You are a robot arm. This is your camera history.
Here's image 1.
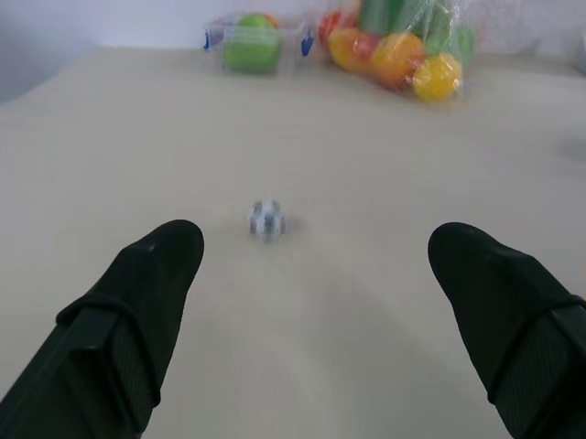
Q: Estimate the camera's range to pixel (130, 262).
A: 7.2 centimetres
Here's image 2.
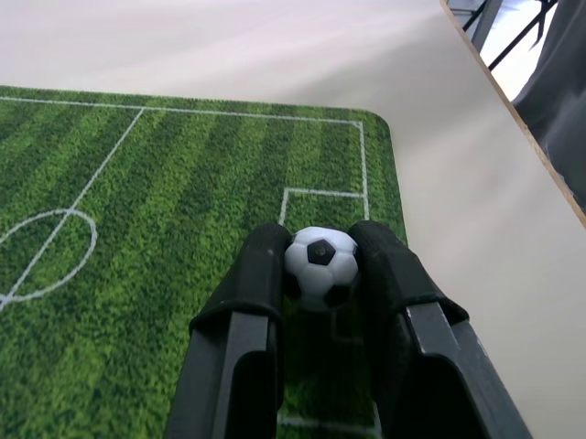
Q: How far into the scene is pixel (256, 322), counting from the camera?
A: 6.1 centimetres
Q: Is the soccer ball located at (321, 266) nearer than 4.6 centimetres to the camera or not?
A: no
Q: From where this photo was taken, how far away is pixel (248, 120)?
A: 16.7 centimetres
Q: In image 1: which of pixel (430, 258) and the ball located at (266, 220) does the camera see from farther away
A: the ball located at (266, 220)
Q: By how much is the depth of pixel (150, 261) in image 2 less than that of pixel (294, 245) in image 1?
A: 10.2 centimetres
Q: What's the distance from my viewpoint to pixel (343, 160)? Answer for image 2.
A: 14.7 centimetres
